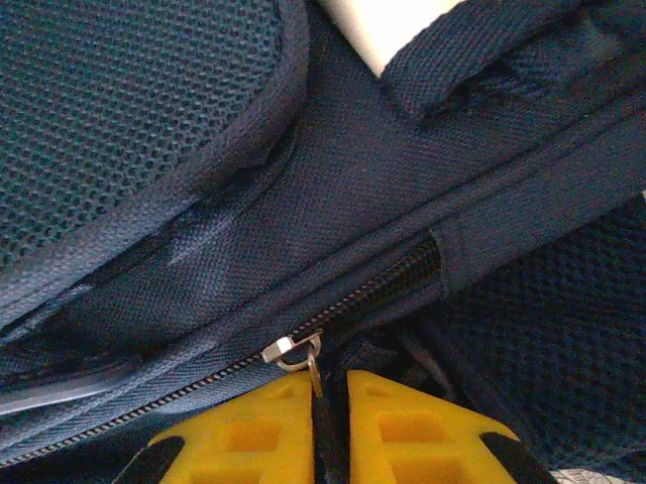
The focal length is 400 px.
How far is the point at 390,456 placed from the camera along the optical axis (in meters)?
0.058

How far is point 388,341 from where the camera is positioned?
3.71 inches

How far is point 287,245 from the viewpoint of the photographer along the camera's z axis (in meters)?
0.077

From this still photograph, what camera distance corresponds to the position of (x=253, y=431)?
7.1cm

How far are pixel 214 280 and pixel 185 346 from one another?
0.049ft

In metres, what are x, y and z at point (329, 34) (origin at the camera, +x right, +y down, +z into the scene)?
(0.001, -0.042, 0.079)

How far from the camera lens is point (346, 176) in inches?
3.04

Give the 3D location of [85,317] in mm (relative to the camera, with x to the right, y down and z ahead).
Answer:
(-47, 15, 76)

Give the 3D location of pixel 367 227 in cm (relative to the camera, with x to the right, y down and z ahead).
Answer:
(0.8, -0.3, 8.0)

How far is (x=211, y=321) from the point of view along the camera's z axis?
7.9 cm

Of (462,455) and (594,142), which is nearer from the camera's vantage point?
(462,455)

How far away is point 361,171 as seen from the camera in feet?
0.254

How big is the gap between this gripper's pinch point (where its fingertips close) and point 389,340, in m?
0.018

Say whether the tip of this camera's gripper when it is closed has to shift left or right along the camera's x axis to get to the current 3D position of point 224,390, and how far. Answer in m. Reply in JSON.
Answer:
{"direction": "left", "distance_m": 0.024}

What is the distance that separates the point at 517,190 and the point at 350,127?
0.127ft

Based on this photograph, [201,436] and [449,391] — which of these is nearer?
[201,436]

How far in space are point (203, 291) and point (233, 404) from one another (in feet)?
0.073

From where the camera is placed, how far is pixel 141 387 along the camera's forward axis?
8.3 cm

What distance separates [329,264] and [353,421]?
0.029 meters

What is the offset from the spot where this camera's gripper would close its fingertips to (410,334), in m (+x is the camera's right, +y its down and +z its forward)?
(0.019, -0.013, 0.001)

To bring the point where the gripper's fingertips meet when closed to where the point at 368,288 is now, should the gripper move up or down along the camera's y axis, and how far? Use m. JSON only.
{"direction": "up", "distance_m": 0.026}

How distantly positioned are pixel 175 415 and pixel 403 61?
0.309 feet

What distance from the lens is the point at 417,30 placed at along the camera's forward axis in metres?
0.071

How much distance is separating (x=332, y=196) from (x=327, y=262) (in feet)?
0.044
